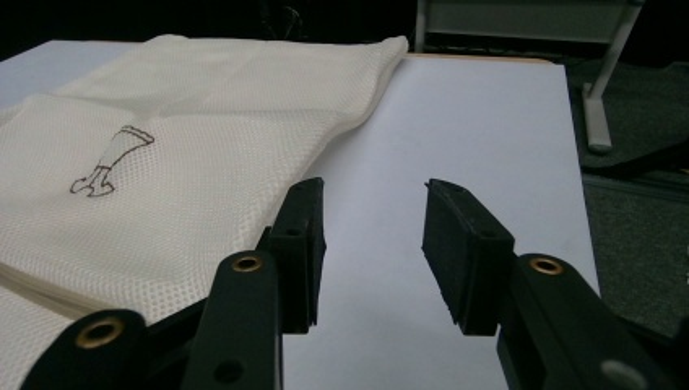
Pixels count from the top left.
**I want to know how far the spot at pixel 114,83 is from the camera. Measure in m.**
0.427 meters

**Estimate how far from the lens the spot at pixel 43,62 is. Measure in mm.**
499 millimeters

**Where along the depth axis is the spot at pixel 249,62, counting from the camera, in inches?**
17.1 inches

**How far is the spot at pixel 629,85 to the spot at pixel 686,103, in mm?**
198 millimeters

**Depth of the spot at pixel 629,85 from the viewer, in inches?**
57.7 inches

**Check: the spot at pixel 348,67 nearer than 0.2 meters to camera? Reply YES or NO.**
NO

